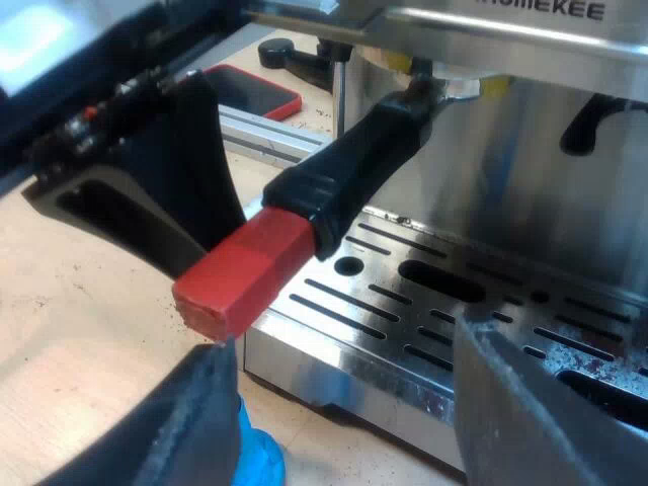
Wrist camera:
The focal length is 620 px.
Between the black knob seen at [294, 56] and the slotted drip tray seen at [425, 304], the one that lies farther from the camera is the black knob.
Depth-wise, of the spot at pixel [94, 407] and the black steam wand seen at [597, 116], the nearer is the black steam wand seen at [597, 116].
From the viewpoint of this photo, the spot at pixel [52, 136] is seven inches away.
Comparing the spot at pixel [279, 371] and the spot at pixel [270, 264], the more distant object is the spot at pixel [279, 371].
Of the spot at pixel [452, 243] and the spot at pixel [259, 287], the more remote from the camera is the spot at pixel [452, 243].
The depth of the spot at pixel [592, 67] is eight inches.
A string stretched from the black knob seen at [294, 56] to the spot at pixel [270, 264] would measure twenty-three inches.
